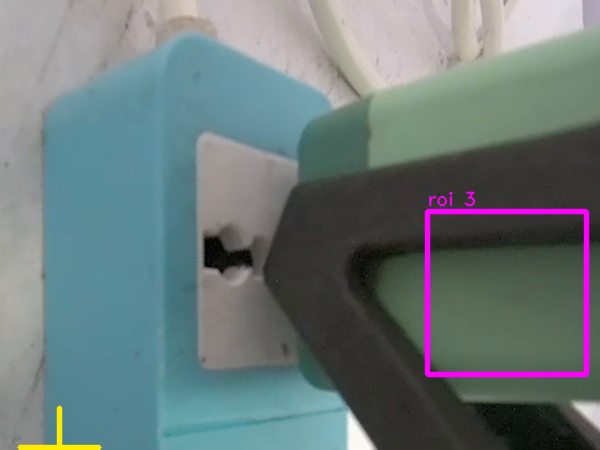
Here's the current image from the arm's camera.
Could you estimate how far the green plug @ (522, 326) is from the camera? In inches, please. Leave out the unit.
2.8
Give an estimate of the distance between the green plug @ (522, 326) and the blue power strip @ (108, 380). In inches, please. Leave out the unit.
2.2
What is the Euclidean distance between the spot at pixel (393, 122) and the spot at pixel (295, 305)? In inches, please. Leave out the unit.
1.0
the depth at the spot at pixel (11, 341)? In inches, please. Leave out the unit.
3.6
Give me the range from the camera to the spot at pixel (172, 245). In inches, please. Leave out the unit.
3.3
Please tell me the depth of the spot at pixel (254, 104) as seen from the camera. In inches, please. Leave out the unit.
4.1
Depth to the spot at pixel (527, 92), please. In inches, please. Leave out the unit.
3.0
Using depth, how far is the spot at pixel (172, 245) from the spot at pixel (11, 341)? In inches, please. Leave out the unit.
1.4
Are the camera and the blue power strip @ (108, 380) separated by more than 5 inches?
no
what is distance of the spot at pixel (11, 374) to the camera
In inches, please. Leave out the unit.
3.6
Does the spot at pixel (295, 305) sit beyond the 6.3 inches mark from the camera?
no
